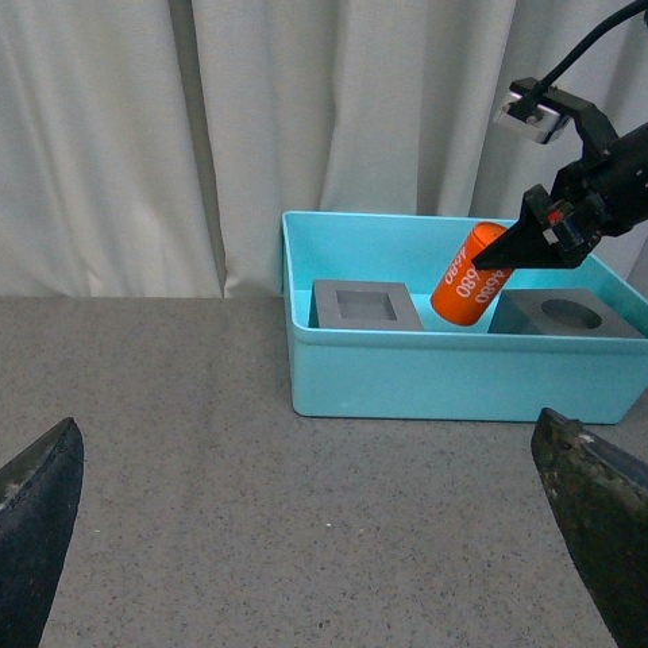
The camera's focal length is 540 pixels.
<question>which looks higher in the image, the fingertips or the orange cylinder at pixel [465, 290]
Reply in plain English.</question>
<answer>The orange cylinder at pixel [465, 290] is higher in the image.</answer>
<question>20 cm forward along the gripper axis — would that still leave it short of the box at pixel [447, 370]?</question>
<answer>Yes</answer>
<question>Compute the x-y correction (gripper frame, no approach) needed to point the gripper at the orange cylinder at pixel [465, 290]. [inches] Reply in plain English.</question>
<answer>The sideways and vertical offset from the gripper's axis to the orange cylinder at pixel [465, 290] is 7.2 in to the right and 5.6 in down.</answer>
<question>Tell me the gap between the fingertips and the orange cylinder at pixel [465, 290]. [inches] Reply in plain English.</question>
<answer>The separation between the fingertips and the orange cylinder at pixel [465, 290] measures 16.8 in.</answer>
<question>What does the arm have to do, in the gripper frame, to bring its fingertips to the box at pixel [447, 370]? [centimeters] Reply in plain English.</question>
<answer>In the gripper frame, the offset from the fingertips to the box at pixel [447, 370] is 15.2 cm to the right, 18.1 cm down and 28.7 cm forward.</answer>
